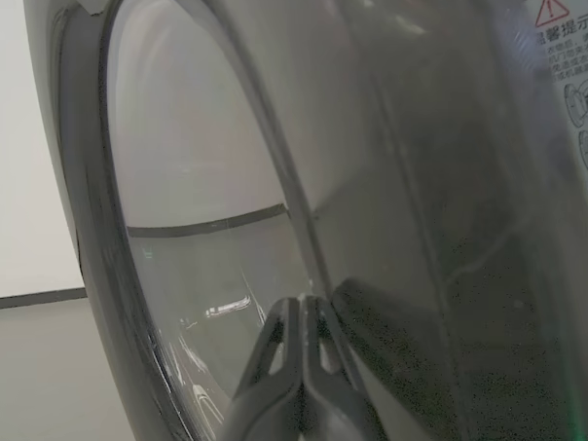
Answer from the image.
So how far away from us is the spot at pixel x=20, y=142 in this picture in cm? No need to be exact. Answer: 134 cm
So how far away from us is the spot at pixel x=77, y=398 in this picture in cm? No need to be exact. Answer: 94 cm
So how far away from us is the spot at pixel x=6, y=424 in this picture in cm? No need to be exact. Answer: 87 cm
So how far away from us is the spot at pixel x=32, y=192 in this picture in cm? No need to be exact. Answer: 140 cm
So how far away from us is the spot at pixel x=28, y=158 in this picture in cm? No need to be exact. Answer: 136 cm
